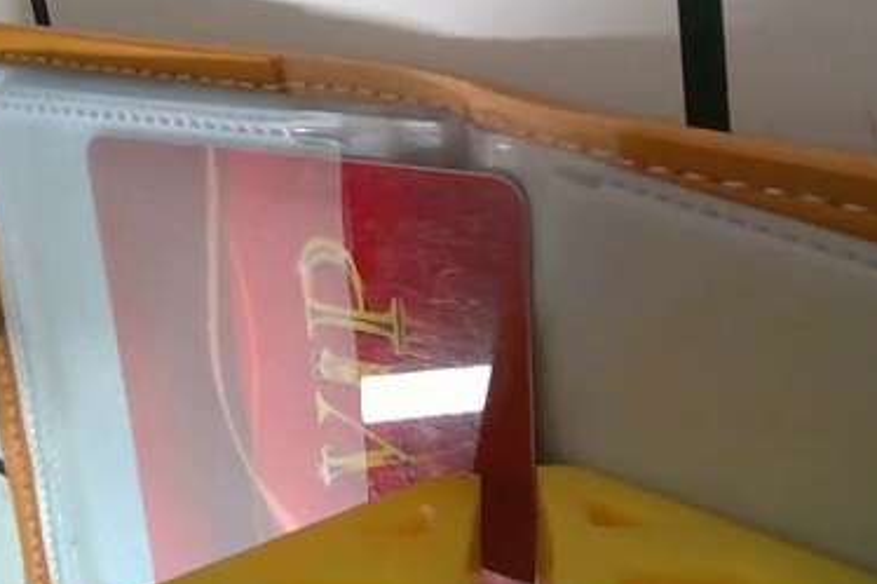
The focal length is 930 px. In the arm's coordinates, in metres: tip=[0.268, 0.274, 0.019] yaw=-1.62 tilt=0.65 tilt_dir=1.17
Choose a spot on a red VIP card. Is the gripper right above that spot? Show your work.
Red VIP card: pixel (282, 331)
Going straight down, the gripper lands at: (512, 518)
Error right in the picture ~ -0.025 m
Error up in the picture ~ 0.017 m
Picture right, in the arm's axes = (cos(yaw), sin(yaw)) = (cos(-1.62), sin(-1.62)) = (-0.049, -0.999)
Picture up, in the arm's axes = (-sin(yaw), cos(yaw)) = (0.999, -0.049)
Move = error right * picture right + error up * picture up = -0.025 * (-0.049, -0.999) + 0.017 * (0.999, -0.049) = (0.018, 0.024) m
Goal = tip + move = (0.268, 0.274) + (0.018, 0.024) = (0.286, 0.298) m
Distance to move = sqrt(0.018**2 + 0.024**2) = 0.030 m
Lined up (within 0.02 m)? 0.030 >= 0.02, so no
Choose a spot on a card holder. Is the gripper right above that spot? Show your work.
Card holder: pixel (868, 402)
Going straight down, the gripper lands at: (512, 518)
Error right in the picture ~ 0.033 m
Error up in the picture ~ 0.023 m
Picture right, in the arm's axes = (cos(yaw), sin(yaw)) = (cos(-1.62), sin(-1.62)) = (-0.049, -0.999)
Picture up, in the arm's axes = (-sin(yaw), cos(yaw)) = (0.999, -0.049)
Move = error right * picture right + error up * picture up = 0.033 * (-0.049, -0.999) + 0.023 * (0.999, -0.049) = (0.021, -0.034) m
Goal = tip + move = (0.268, 0.274) + (0.021, -0.034) = (0.289, 0.240) m
Distance to move = sqrt(0.021**2 + (-0.034)**2) = 0.040 m
Lined up (within 0.02 m)? 0.040 >= 0.02, so no
